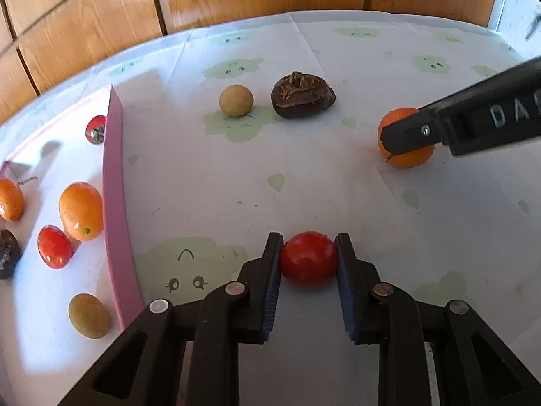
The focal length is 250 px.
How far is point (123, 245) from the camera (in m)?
0.11
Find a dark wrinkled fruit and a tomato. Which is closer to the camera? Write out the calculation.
Dark wrinkled fruit: at (299, 94), depth ≈ 18.1 cm
Tomato: at (308, 259), depth ≈ 10.0 cm
Compare the depths: 10.0 < 18.1
Closer: tomato
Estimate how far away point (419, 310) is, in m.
0.07
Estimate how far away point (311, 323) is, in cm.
10.2
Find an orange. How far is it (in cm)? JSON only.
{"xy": [410, 159], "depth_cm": 14.6}
